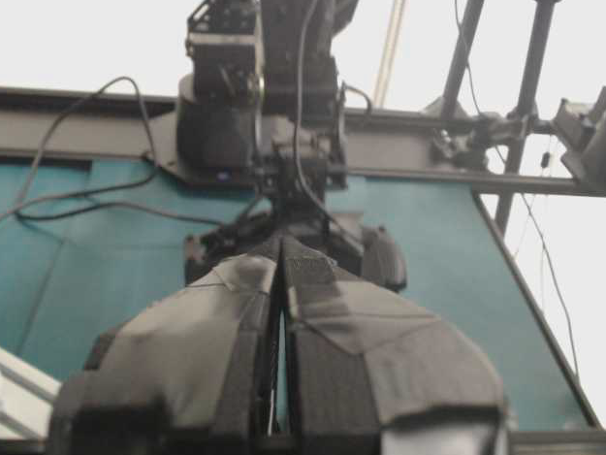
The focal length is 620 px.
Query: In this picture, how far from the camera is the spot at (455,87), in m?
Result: Its depth is about 0.894 m.
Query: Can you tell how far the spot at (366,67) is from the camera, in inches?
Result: It's 55.5 in away.
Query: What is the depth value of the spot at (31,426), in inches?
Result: About 16.4 in.
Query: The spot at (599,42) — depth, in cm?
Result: Around 139.6 cm.
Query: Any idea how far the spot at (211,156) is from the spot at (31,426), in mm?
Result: It's about 384 mm.
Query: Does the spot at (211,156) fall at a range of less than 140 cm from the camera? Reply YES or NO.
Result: YES
